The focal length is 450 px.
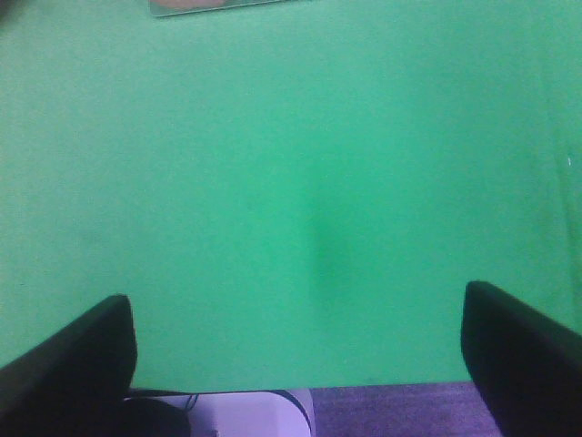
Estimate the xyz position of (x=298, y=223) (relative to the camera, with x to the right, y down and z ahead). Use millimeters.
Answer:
(5, 13, 279)

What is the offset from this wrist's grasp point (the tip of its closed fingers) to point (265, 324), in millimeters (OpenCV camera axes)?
(-15, 43, 156)

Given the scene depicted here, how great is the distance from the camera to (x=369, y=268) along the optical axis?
0.27 m

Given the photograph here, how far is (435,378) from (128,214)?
0.689 feet

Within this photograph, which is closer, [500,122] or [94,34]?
[500,122]

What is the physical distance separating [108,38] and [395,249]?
0.23 metres

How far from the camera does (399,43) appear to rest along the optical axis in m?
0.28

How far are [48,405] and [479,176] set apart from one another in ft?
0.82

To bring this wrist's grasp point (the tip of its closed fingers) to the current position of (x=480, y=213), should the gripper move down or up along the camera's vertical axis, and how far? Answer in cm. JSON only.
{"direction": "up", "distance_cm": 2.4}

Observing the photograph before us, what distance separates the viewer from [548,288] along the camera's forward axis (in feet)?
0.86

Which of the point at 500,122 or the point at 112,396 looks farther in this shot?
the point at 500,122

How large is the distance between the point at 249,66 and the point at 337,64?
56 mm

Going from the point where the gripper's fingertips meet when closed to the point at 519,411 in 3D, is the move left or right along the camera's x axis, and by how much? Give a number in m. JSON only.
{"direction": "right", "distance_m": 0.047}

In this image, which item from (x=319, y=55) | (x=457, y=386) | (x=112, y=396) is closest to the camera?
(x=112, y=396)

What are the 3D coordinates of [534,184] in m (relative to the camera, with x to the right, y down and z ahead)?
(0.142, -0.010, 0.267)

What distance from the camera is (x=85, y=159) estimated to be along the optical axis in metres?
0.29

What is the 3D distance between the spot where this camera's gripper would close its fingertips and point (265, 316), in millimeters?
162

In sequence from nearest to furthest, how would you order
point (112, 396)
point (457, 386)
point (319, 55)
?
point (112, 396)
point (457, 386)
point (319, 55)

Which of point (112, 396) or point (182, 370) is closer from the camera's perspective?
point (112, 396)

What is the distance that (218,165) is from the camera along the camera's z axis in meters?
0.29

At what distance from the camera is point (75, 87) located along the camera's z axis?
0.30 m

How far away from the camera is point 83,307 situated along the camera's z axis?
288mm

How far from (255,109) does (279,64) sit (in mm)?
33

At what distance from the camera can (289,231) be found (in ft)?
0.92

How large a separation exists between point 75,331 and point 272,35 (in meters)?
0.24

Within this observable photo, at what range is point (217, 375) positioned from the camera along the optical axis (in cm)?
27.7

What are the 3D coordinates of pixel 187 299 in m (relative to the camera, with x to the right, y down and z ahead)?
(-0.064, 0.060, 0.282)
